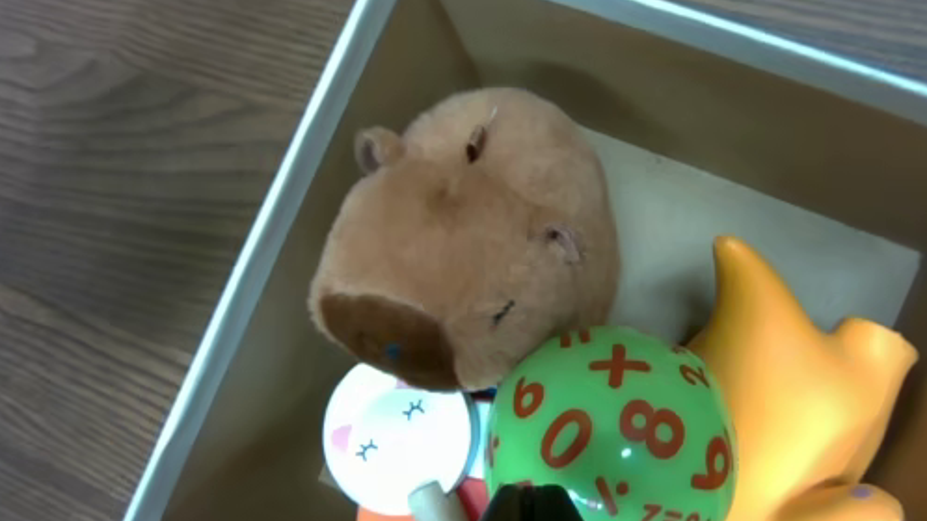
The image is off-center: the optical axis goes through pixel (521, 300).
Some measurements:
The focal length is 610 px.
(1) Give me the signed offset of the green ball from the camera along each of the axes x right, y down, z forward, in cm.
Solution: 1.9, 2.7, 13.0
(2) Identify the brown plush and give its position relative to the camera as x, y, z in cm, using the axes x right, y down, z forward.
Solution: -1.3, -0.7, 14.3
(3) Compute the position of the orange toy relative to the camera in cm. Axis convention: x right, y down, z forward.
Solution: 8.1, 2.3, 16.7
